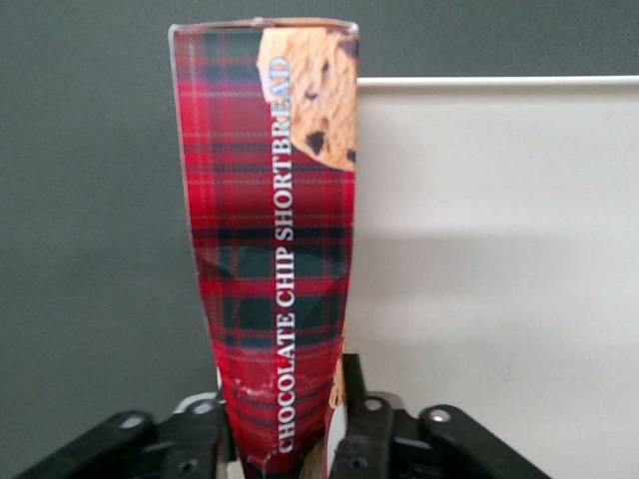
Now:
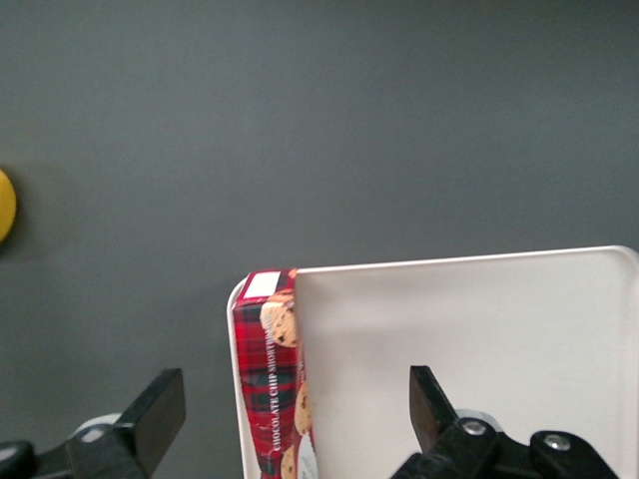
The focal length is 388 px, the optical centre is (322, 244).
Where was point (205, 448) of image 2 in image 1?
[157, 413]
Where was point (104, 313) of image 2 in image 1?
out of view
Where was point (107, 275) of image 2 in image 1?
out of view
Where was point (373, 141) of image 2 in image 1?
out of view
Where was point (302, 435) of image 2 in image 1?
[328, 408]
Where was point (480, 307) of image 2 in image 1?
out of view
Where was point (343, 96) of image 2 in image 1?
out of view
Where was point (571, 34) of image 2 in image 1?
out of view
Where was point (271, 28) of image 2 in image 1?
out of view
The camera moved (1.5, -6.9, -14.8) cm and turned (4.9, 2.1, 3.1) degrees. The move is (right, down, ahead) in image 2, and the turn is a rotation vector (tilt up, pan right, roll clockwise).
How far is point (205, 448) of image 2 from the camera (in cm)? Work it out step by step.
Same point in image 1: (157, 413)
Lens distortion: small
With the camera's turn undone = (157, 413) rotated by (-4.9, -2.1, -3.1) degrees = (143, 467)
Disparity in x = 143 − 205 = -62 px
Pixels from centre = 143 − 322 = -179 px
Depth = (focal length × move right − pixels from centre × move ahead) / disparity = (388 × 1.5 − (-179) × (-14.8)) / (-62) = (582 − 2649.2) / (-62) = -2067.2 / (-62) = 33.3 cm
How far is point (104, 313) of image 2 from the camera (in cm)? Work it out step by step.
Same point in image 1: out of view, so can't triangulate
Estimated depth ≈ 32.0 cm
